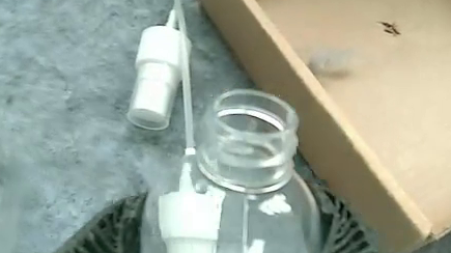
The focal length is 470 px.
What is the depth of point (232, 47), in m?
0.217
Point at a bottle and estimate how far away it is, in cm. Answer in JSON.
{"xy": [231, 242], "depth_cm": 9.9}
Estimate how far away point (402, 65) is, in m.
0.220
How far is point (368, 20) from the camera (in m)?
0.231
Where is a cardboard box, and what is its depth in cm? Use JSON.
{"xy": [425, 138], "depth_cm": 20.2}
